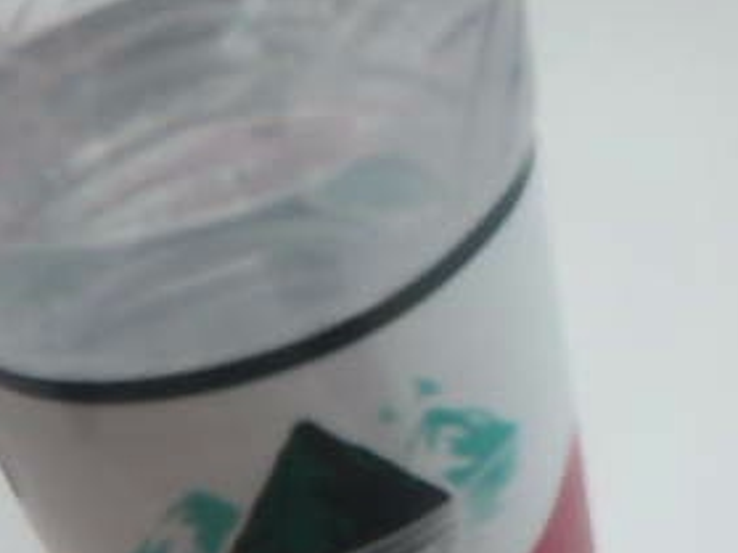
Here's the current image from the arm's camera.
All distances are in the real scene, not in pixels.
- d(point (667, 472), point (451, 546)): 14 centimetres
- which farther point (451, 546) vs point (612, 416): Point (612, 416)
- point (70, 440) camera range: 10 centimetres
